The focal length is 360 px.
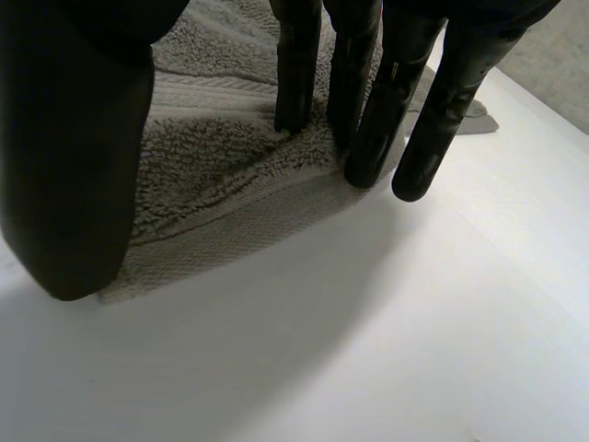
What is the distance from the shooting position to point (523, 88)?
0.59 m

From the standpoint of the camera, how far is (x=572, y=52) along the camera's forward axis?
54.9 centimetres

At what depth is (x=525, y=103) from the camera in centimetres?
53.3

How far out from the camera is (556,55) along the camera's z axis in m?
0.56

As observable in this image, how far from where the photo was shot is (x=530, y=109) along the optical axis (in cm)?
52.3
